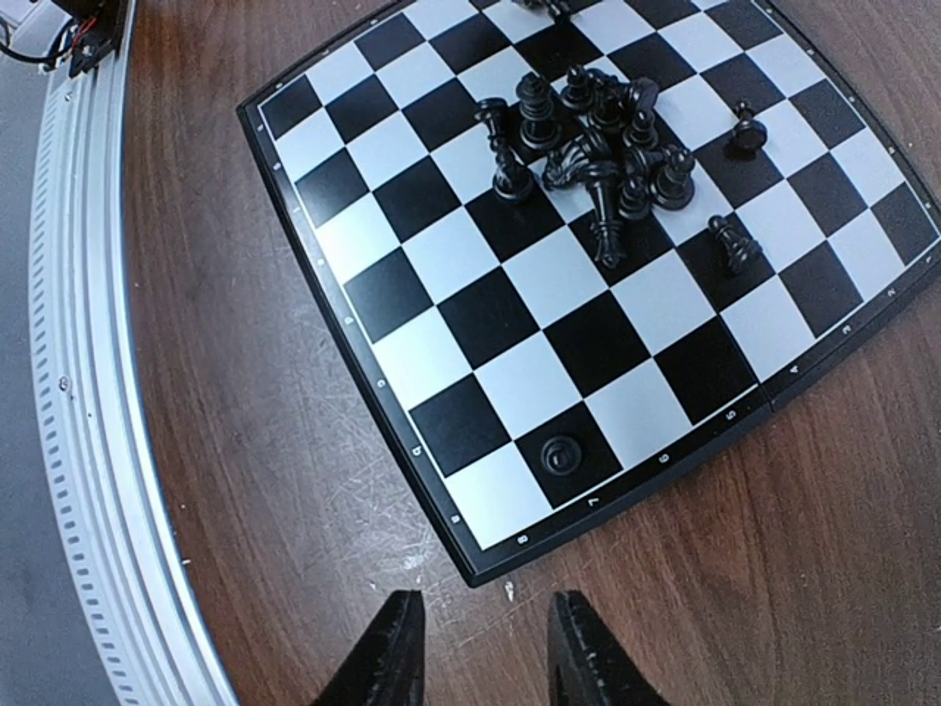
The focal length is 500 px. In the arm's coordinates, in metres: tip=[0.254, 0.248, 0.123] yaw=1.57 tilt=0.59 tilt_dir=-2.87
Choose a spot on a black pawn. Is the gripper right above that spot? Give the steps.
Black pawn: at (540, 131)
Where the gripper would land: (529, 526)
Offset right in the picture: about 0.011 m
Offset up in the picture: about 0.158 m
Picture right, in the arm's axes = (cos(yaw), sin(yaw)) = (cos(1.57), sin(1.57)) = (0.001, 1.000)
Picture up, in the arm's axes = (-sin(yaw), cos(yaw)) = (-1.000, 0.001)
Move = offset right * picture right + offset up * picture up = 0.011 * (0.001, 1.000) + 0.158 * (-1.000, 0.001) = (-0.158, 0.011) m
Goal = tip + move = (0.254, 0.248) + (-0.158, 0.011) = (0.096, 0.259) m
Distance to move = sqrt((-0.158)^2 + 0.011^2) = 0.158 m
Lined up (within 0.02 m)? 0.158 >= 0.02, so no
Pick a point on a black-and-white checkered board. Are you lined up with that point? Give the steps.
Black-and-white checkered board: at (491, 339)
Where the gripper would land: (529, 526)
Offset right in the picture: about -0.013 m
Offset up in the picture: about 0.074 m
Picture right, in the arm's axes = (cos(yaw), sin(yaw)) = (cos(1.57), sin(1.57)) = (0.001, 1.000)
Picture up, in the arm's axes = (-sin(yaw), cos(yaw)) = (-1.000, 0.001)
Move = offset right * picture right + offset up * picture up = -0.013 * (0.001, 1.000) + 0.074 * (-1.000, 0.001) = (-0.074, -0.013) m
Goal = tip + move = (0.254, 0.248) + (-0.074, -0.013) = (0.180, 0.235) m
Distance to move = sqrt((-0.074)^2 + (-0.013)^2) = 0.075 m
Lined up (within 0.02 m)? 0.075 >= 0.02, so no
